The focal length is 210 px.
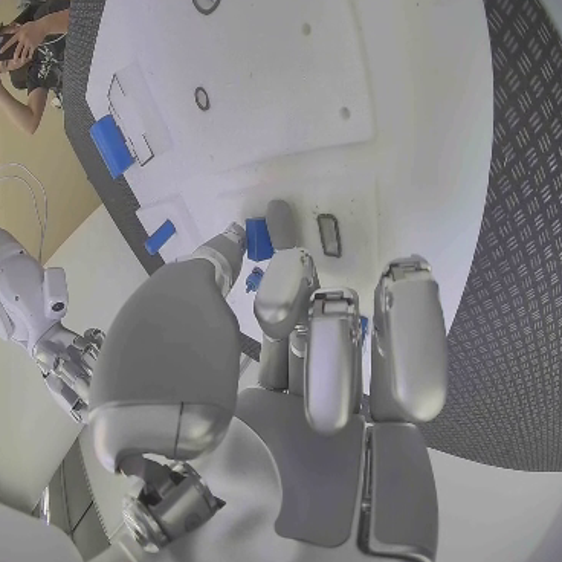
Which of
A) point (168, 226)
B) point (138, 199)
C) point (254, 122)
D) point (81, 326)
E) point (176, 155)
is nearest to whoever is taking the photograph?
point (254, 122)

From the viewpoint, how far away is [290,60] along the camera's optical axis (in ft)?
0.222

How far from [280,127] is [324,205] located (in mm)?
39

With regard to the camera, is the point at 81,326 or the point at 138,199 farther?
the point at 81,326

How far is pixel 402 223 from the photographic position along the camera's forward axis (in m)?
0.091

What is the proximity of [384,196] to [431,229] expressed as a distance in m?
0.026

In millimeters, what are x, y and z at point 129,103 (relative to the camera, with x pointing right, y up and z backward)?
(-115, 112, -110)

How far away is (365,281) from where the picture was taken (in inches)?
4.80

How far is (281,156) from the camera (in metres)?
0.104

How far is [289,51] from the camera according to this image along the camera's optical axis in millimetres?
65

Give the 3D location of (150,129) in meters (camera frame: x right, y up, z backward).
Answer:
(-0.101, 0.097, -0.126)

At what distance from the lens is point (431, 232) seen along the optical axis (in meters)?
0.085

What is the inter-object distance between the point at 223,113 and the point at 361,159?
76 mm

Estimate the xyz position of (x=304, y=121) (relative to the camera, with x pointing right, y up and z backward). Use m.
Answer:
(0.012, 0.057, -0.082)

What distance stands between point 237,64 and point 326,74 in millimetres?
44

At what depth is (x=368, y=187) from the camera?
8.9 cm

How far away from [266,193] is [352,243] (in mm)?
57

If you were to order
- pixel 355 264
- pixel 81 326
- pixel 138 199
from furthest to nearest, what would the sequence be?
pixel 81 326 > pixel 138 199 > pixel 355 264

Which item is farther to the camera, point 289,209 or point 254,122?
point 289,209

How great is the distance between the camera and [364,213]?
0.098 m

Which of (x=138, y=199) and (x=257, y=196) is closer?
(x=257, y=196)

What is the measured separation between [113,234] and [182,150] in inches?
42.36

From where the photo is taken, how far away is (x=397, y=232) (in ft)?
0.311
